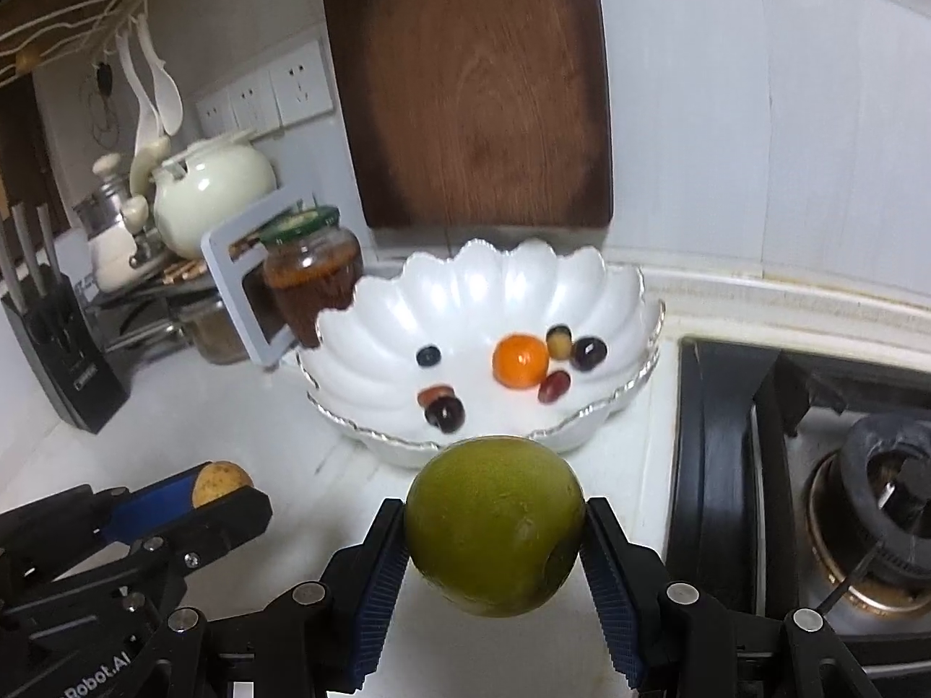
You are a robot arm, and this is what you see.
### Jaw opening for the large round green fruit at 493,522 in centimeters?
Around 4.4 cm

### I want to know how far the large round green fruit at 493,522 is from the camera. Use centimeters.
Around 9.7 cm

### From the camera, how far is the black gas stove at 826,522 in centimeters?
Around 20.5 cm

